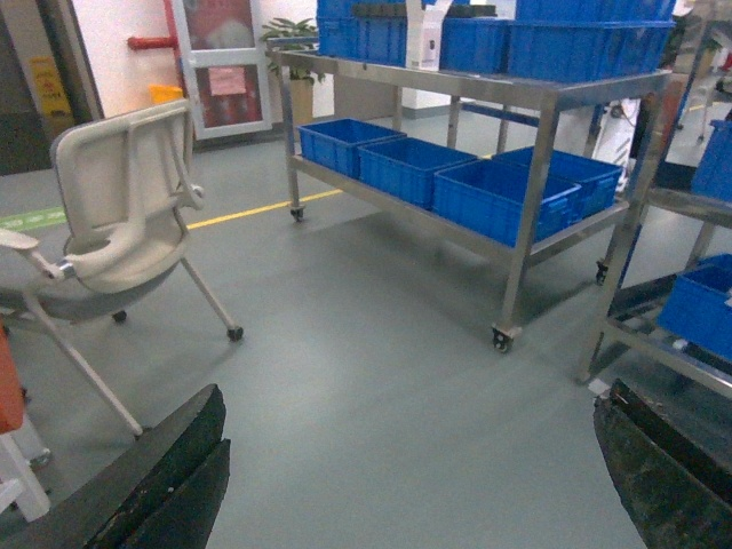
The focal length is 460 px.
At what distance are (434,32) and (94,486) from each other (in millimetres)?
1817

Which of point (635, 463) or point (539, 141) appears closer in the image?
point (635, 463)

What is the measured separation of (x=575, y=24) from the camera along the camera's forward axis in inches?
53.14

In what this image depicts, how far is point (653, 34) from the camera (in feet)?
4.94

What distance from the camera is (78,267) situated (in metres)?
1.04

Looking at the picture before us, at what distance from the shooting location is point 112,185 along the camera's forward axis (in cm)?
104.9

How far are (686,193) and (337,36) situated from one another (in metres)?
1.58

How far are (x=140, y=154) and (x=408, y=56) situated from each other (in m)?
1.04

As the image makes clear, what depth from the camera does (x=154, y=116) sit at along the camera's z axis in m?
1.06

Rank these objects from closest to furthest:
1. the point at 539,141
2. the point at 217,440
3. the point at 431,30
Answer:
the point at 217,440 < the point at 539,141 < the point at 431,30

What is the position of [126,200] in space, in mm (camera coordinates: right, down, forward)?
(-589, -205, 1087)

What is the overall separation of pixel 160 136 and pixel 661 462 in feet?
4.14

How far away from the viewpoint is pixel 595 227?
1721mm

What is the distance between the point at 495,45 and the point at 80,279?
1464 mm

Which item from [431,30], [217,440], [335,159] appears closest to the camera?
[217,440]

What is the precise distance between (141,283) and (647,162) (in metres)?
1.32

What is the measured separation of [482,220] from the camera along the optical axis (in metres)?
1.60

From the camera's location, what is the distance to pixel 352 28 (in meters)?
1.94

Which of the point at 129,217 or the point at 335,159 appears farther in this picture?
the point at 335,159

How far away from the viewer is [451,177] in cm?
179.3

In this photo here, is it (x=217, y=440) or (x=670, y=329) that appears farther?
(x=670, y=329)

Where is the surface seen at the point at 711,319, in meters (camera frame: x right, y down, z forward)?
(0.910, 0.087, 1.246)

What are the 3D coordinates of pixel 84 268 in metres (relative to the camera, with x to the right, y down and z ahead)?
(-0.666, -0.044, 1.051)
